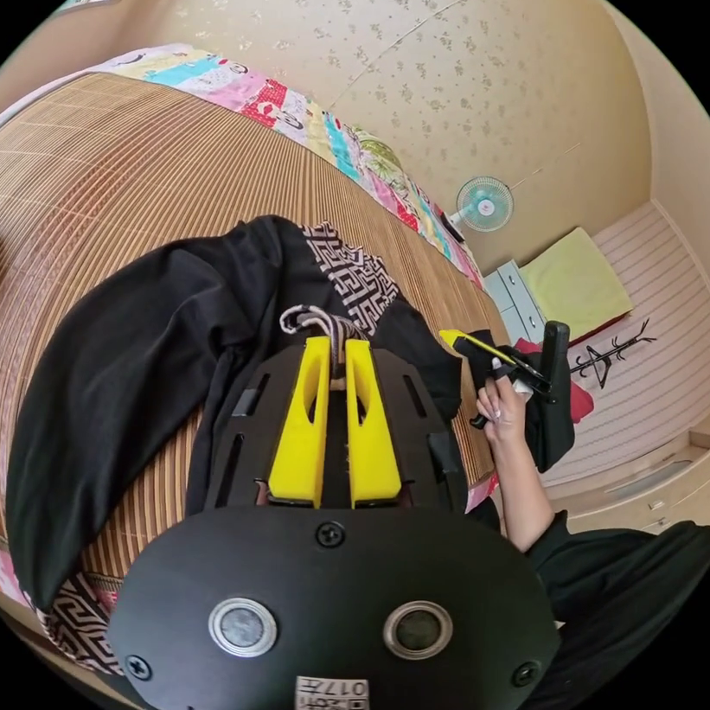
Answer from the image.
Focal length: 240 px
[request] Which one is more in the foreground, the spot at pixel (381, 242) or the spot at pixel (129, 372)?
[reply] the spot at pixel (129, 372)
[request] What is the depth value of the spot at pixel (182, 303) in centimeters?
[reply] ~23.6 cm
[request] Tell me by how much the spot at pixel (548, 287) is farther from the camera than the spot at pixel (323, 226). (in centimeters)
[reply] ~188.0 cm
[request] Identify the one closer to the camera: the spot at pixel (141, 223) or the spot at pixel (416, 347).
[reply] the spot at pixel (141, 223)
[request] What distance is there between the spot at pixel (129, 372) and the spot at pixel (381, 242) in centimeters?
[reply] ~74.6 cm
